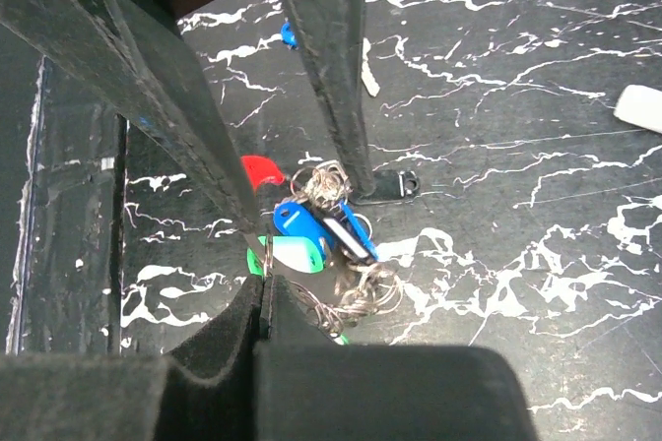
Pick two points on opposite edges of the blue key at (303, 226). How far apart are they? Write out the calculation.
True size ≈ 4.1 cm
Edges: (275, 210), (333, 243)
Size in pixels = √((333 − 275)² + (243 − 210)²) = 67 px
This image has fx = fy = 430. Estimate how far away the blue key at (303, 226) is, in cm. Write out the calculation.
Distance = focal length × true size / size in pixels = 430 × 4.1 / 67 = 26.3 cm
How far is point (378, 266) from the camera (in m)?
0.26
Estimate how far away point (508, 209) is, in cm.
26.5
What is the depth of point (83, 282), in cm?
28.9
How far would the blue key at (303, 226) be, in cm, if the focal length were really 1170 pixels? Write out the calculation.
Distance = focal length × true size / size in pixels = 1170 × 4.1 / 67 = 71.6 cm
